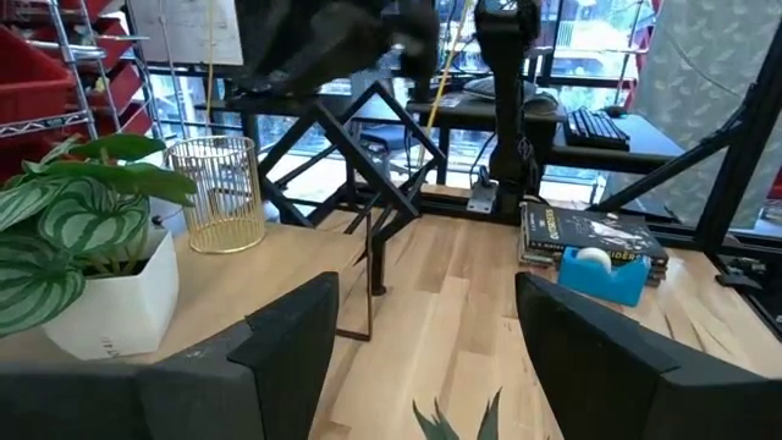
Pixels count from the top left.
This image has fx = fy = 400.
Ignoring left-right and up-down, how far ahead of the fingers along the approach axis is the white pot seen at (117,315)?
Approximately 0.15m

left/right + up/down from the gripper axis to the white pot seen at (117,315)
0.21m to the left / 0.11m down

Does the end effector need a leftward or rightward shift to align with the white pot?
Left

